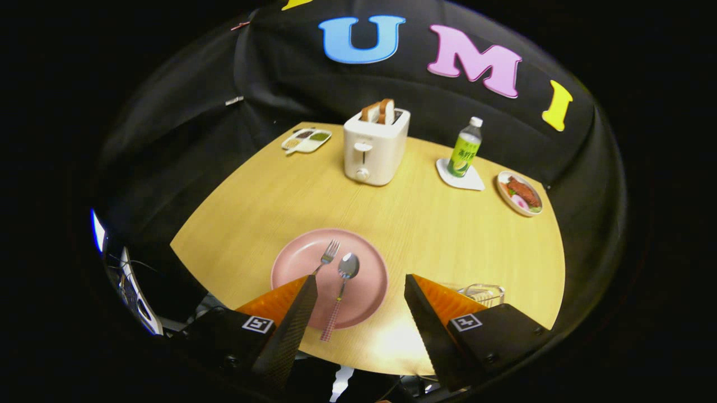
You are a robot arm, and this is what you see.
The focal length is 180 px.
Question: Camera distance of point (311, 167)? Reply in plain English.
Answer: From where the picture was taken, point (311, 167) is about 51.5 cm away.

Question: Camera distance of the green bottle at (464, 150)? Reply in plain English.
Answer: From where the picture was taken, the green bottle at (464, 150) is about 40.3 cm away.

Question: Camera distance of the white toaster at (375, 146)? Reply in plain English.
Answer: From where the picture was taken, the white toaster at (375, 146) is about 36.0 cm away.

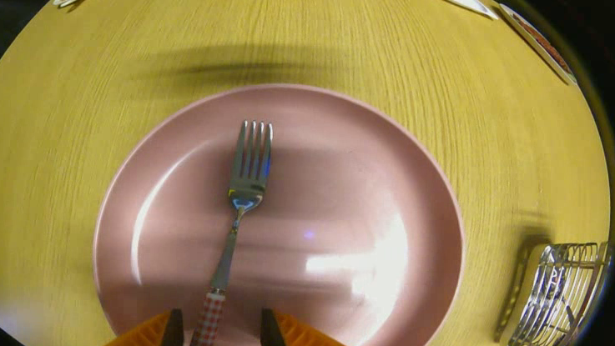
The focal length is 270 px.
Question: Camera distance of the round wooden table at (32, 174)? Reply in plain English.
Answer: From where the picture was taken, the round wooden table at (32, 174) is about 14.2 cm away.

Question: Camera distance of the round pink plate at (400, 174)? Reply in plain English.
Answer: From where the picture was taken, the round pink plate at (400, 174) is about 15.7 cm away.

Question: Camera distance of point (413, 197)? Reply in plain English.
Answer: From where the picture was taken, point (413, 197) is about 15.5 cm away.

